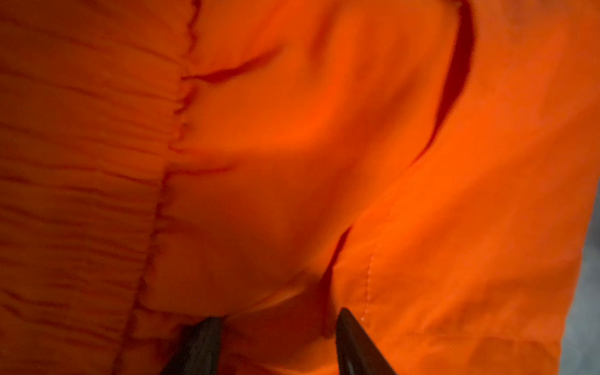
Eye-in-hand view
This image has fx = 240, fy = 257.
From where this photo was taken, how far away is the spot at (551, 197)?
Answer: The spot at (551, 197) sits about 0.129 m away.
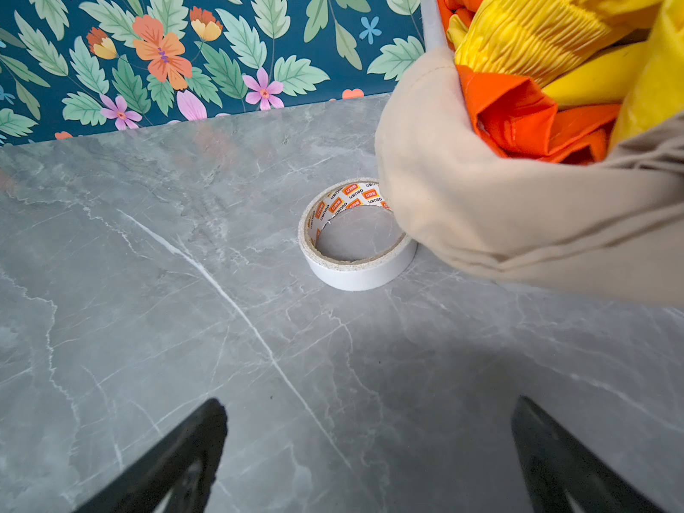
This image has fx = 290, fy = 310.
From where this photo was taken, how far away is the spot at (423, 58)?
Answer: The spot at (423, 58) sits about 0.153 m away.
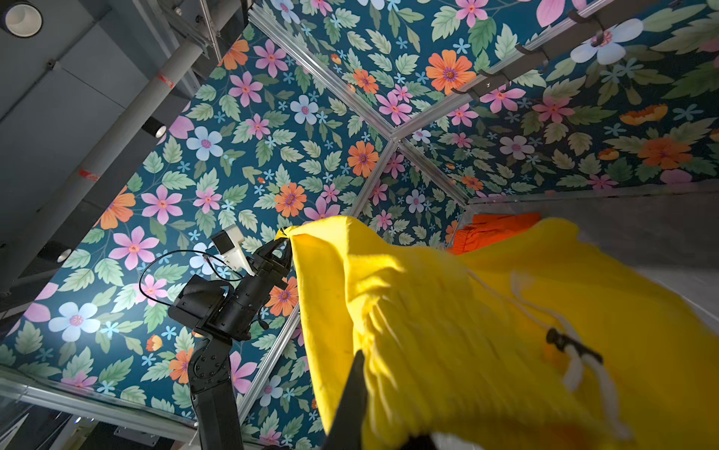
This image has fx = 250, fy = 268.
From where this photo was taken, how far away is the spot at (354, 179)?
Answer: The spot at (354, 179) sits about 0.890 m away.
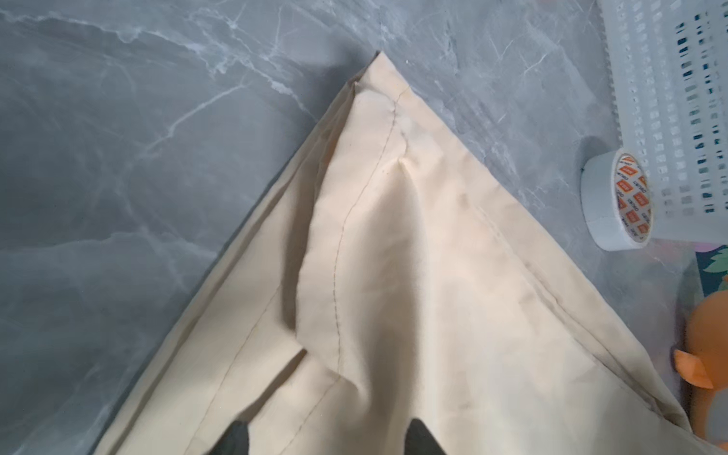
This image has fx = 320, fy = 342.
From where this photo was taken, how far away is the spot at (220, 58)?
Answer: The spot at (220, 58) sits about 0.150 m away.
